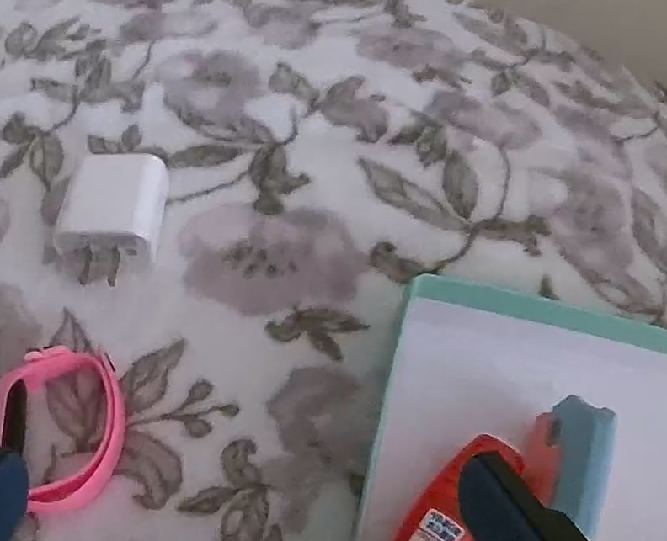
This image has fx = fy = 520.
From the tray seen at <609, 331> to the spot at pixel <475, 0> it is 333 mm.
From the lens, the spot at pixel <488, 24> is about 347 mm away.
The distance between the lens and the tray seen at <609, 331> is 189 mm.
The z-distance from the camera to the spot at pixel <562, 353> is 202 mm.
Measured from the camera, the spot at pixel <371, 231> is 227 mm away.
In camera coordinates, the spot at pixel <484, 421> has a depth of 184 mm.
